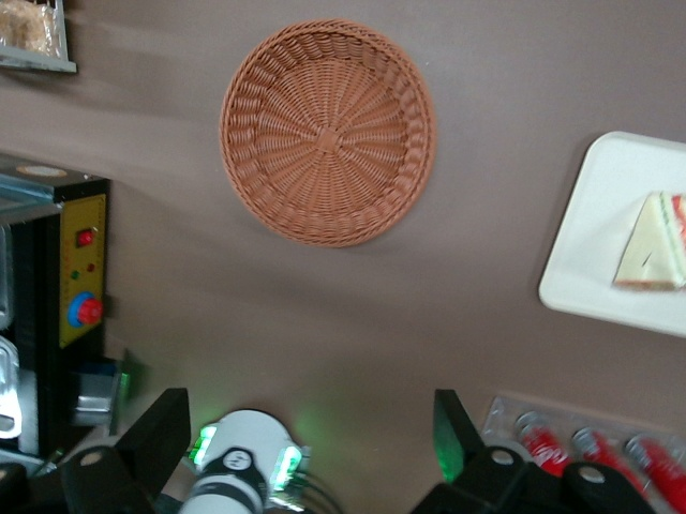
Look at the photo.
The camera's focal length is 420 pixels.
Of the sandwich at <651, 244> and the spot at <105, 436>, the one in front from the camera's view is the sandwich at <651, 244>.
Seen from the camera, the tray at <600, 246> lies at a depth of 24 in.
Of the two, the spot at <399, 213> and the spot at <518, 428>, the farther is the spot at <518, 428>.
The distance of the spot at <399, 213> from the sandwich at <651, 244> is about 14 in.
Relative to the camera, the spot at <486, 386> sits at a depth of 28 in.
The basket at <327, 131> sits 23 in from the camera.
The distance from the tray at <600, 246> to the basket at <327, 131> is 17 in.
